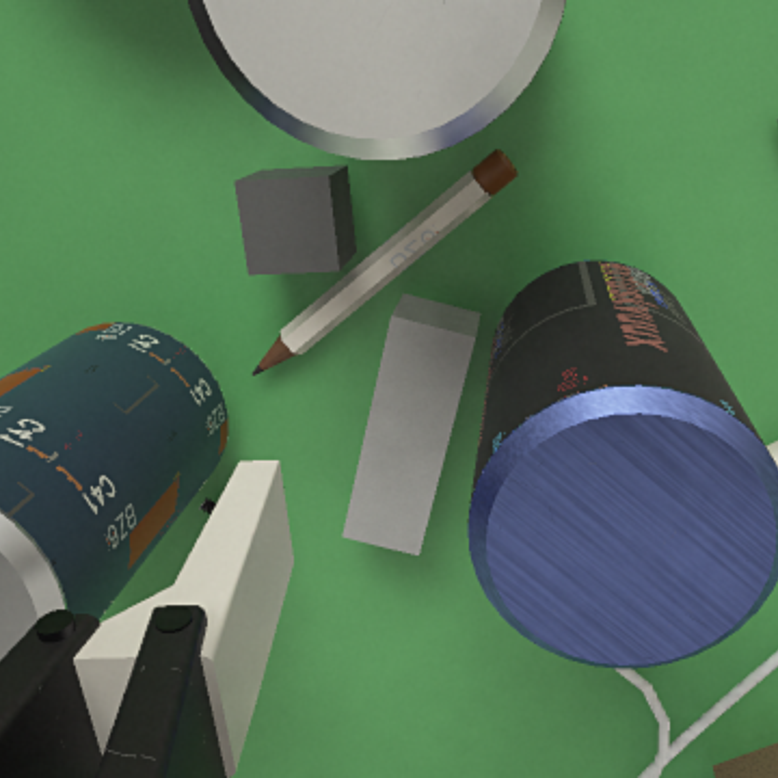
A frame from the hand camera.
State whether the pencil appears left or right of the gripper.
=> That's left.
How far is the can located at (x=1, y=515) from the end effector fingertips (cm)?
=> 11.7 cm in a straight line.
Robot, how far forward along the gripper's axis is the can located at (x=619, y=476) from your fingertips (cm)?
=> Close to 1.6 cm.
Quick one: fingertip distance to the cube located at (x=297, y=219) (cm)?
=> About 13.6 cm.
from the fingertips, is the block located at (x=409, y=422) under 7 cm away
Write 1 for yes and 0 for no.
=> 0
